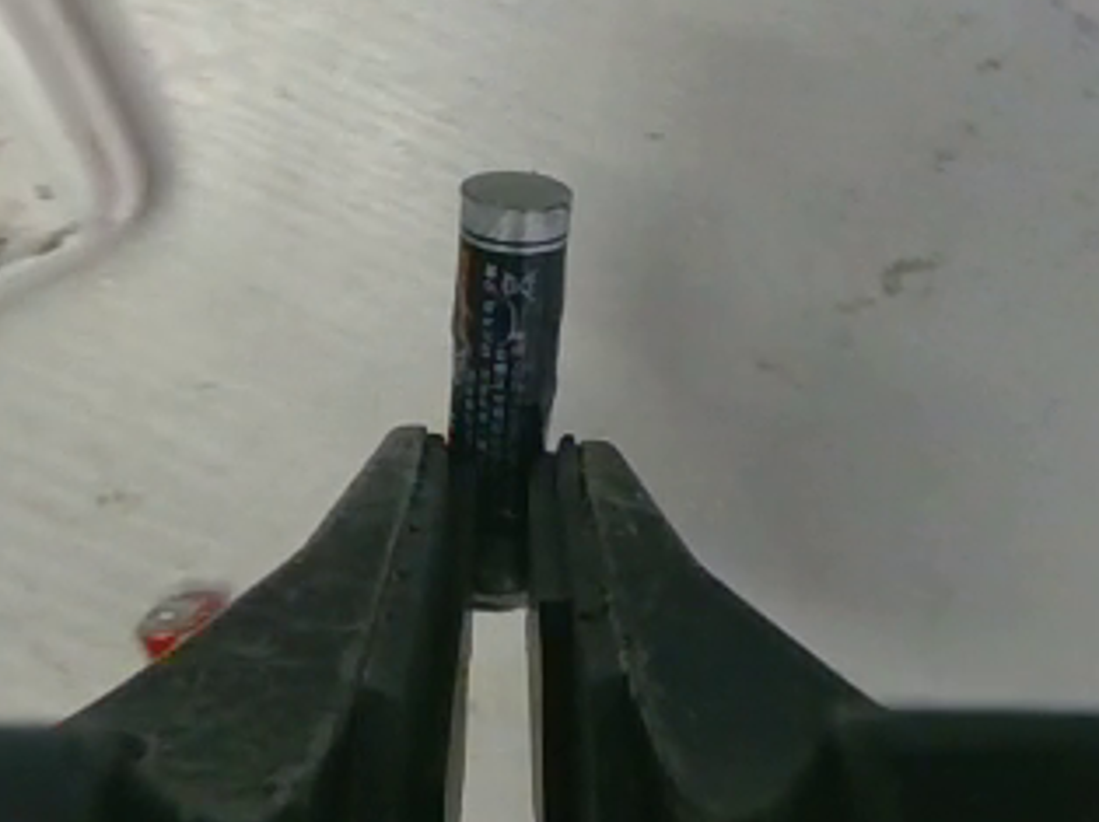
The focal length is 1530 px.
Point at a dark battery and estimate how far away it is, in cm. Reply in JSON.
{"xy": [512, 204], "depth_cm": 13.2}
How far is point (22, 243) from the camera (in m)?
0.184
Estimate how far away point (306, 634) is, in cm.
9.1
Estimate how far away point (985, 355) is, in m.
0.185
